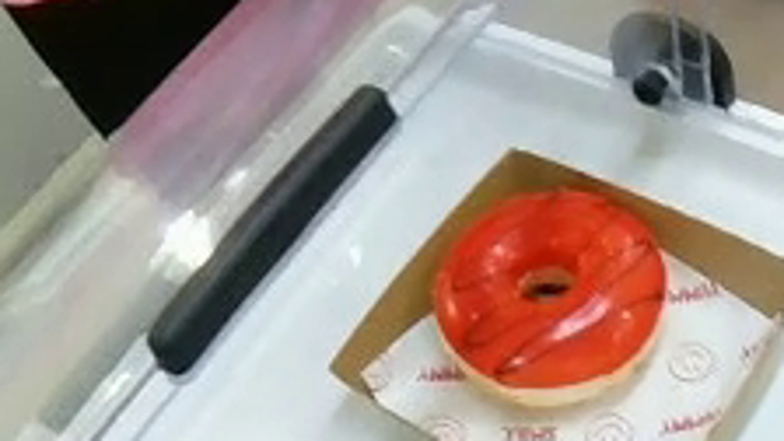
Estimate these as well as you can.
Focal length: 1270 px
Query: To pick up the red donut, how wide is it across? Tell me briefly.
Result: 88 mm, roughly.
